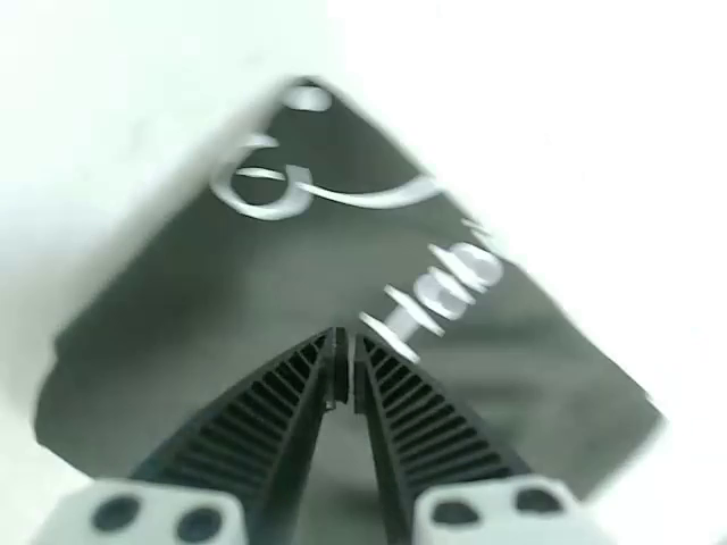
> Compared with the point at (563, 330), is the white table @ (102, 91) closer to the camera?
(A) Yes
(B) No
(A)
> If I'm looking through this camera, how far away is the point at (21, 488)?
(A) 70 centimeters
(B) 35 centimeters
(C) 138 centimeters
(D) 18 centimeters
(D)
> How far are the point at (539, 298) and the white table @ (102, 91) from each other?
(A) 18 centimeters
(B) 10 centimeters
(A)
> Give me the direct distance from the black shirt @ (206, 307) to the point at (563, 330).
(A) 61 centimeters
(B) 14 centimeters
(C) 127 centimeters
(D) 29 centimeters
(B)
> What's the distance to the black shirt @ (206, 307) from the camera position?
(A) 28 centimeters
(B) 74 centimeters
(C) 18 centimeters
(D) 46 centimeters
(C)
> Give me the range from the camera to the point at (450, 304).
(A) 19 centimeters
(B) 12 centimeters
(C) 30 centimeters
(A)
> Estimate the real-world distance between the point at (450, 304) and the point at (21, 488).
(A) 57 centimeters
(B) 16 centimeters
(C) 38 centimeters
(D) 25 centimeters
(B)
